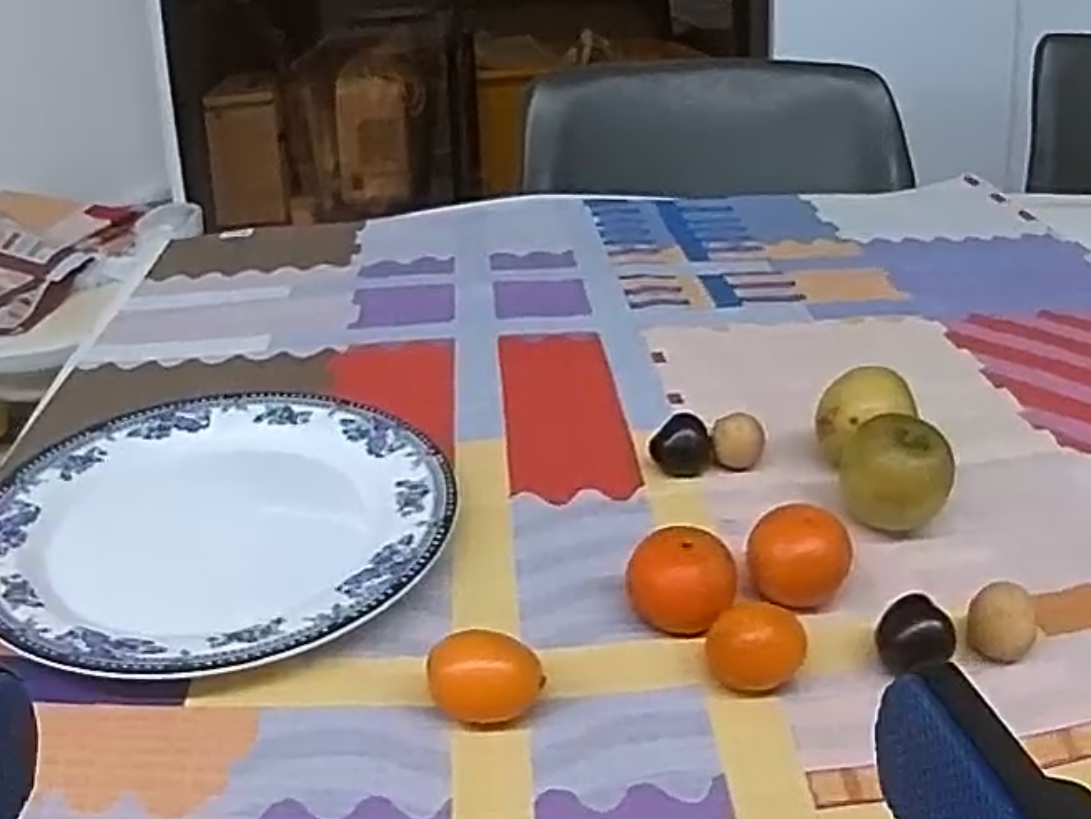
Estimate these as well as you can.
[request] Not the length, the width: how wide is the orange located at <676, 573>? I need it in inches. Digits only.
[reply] 1.6
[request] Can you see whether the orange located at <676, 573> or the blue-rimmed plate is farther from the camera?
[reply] blue-rimmed plate
